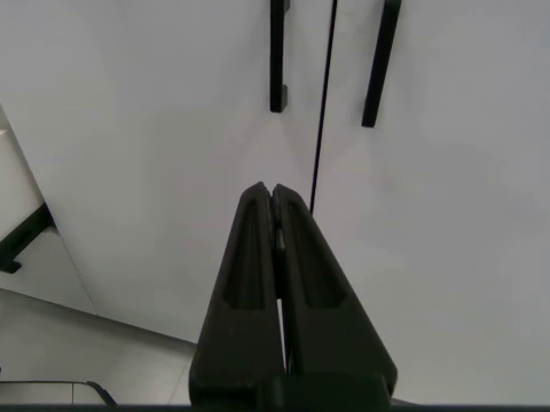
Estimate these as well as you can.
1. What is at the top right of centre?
It is a dark bar-shaped door handle.
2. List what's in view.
Gripper, cabinet doors, handles, floor, cable
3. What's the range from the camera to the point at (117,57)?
It's roughly 14.0 inches from the lens.
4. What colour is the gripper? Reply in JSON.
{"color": "black"}
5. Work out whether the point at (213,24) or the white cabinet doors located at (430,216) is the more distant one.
The more distant is the white cabinet doors located at (430,216).
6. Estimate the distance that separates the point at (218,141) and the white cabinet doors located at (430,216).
It's about 8.7 inches.
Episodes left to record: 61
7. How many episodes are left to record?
There are 61 episodes left to record.
